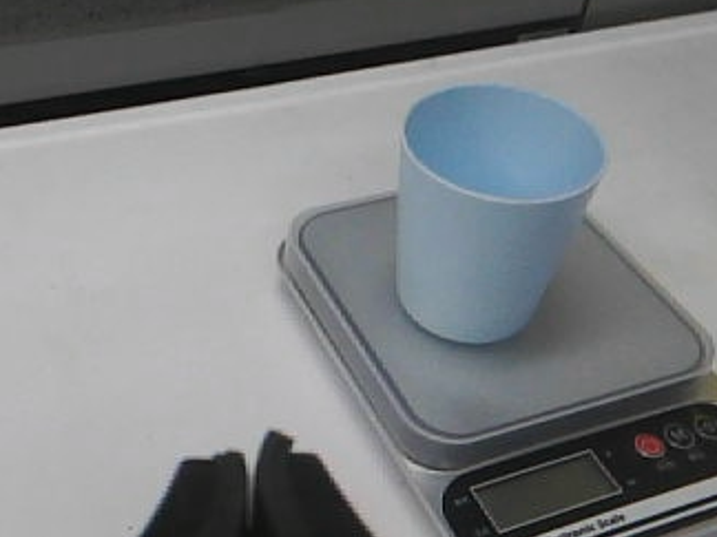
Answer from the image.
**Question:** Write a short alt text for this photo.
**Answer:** A light blue cup sits on a digital scale on a white surface.

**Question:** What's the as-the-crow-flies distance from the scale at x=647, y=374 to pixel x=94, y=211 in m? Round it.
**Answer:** 0.27 meters

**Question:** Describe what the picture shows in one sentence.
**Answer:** A plain light blue cup stands on the grey platform of an electronic scale on a white tabletop, with the dark tips of a gripper visible at the bottom edge.

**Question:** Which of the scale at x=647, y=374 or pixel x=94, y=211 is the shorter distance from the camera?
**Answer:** The scale at x=647, y=374

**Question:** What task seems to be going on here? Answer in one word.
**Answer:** Weighing

